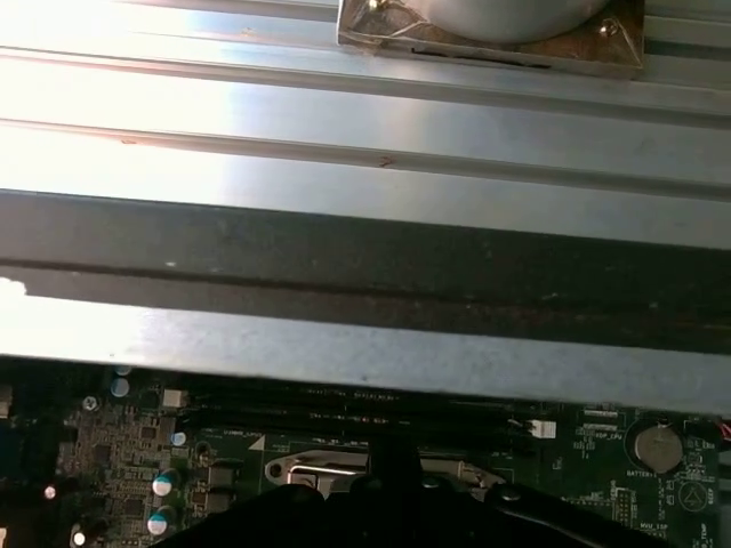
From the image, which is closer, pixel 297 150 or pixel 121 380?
pixel 121 380

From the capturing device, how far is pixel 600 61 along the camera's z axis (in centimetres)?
23.1

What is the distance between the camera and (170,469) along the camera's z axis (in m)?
0.190

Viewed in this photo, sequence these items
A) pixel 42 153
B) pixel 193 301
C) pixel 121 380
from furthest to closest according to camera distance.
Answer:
pixel 42 153, pixel 121 380, pixel 193 301

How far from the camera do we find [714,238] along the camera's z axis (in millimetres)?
228

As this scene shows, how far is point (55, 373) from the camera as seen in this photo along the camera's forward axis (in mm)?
194

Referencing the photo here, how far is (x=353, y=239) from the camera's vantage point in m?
0.049

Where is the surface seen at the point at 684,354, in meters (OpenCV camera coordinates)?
(0.036, 0.008, 0.050)

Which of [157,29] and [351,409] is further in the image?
[157,29]

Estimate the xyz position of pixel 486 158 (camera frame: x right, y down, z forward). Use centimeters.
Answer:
(6.4, -6.3, 23.4)

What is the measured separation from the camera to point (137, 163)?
0.759 ft

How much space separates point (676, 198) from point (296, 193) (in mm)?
195

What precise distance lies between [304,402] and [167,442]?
0.061m

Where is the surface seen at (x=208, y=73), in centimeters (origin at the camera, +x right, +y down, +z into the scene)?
(-8.2, -10.9, 23.8)

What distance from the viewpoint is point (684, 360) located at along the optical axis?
0.050m

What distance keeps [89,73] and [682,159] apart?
31.5 cm

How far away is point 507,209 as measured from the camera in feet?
0.755

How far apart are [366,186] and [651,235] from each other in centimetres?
14.7

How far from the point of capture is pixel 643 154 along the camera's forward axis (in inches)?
9.22

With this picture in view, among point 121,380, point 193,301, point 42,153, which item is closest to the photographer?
point 193,301

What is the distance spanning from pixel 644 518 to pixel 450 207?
163 mm

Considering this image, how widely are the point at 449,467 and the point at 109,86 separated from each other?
253 mm

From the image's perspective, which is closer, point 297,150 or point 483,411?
point 483,411
